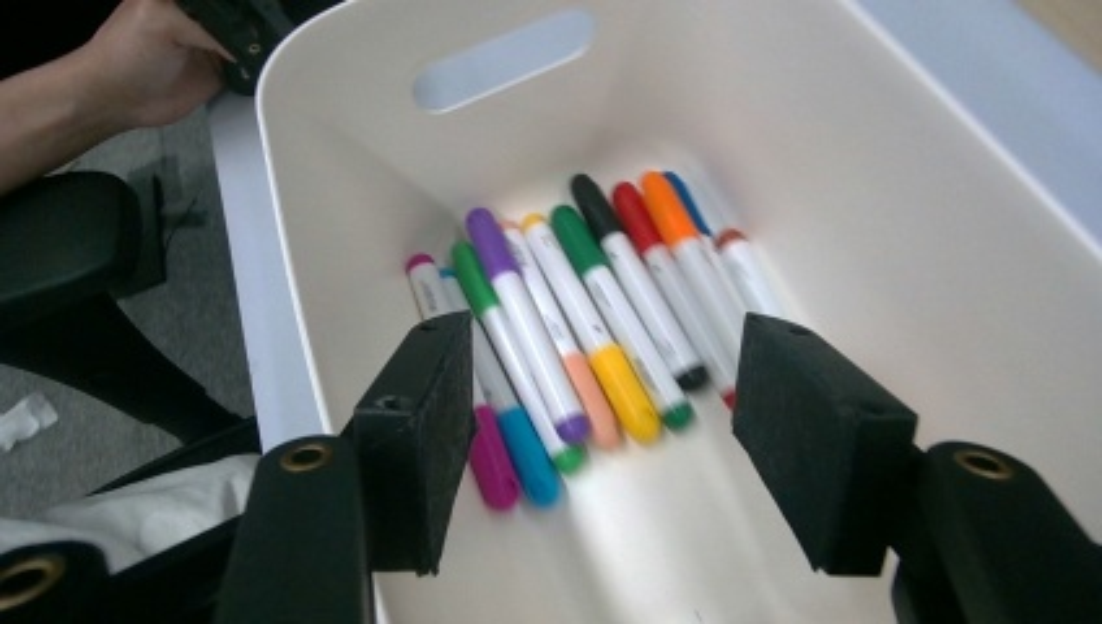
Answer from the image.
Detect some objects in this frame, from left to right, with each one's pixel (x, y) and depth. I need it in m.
1. black office chair: [71, 243]; 0.324 m
2. white cloth: [133, 523]; 0.366 m
3. marker pen: [469, 271]; 0.291 m
4. marker pen: [489, 243]; 0.289 m
5. marker pen: [495, 477]; 0.245 m
6. marker pen: [534, 466]; 0.251 m
7. marker pen: [580, 375]; 0.264 m
8. marker pen: [586, 258]; 0.287 m
9. marker pen: [612, 367]; 0.262 m
10. marker pen: [627, 204]; 0.297 m
11. marker pen: [664, 206]; 0.290 m
12. marker pen: [666, 334]; 0.270 m
13. marker pen: [734, 248]; 0.283 m
14. white plastic bin: [887, 227]; 0.194 m

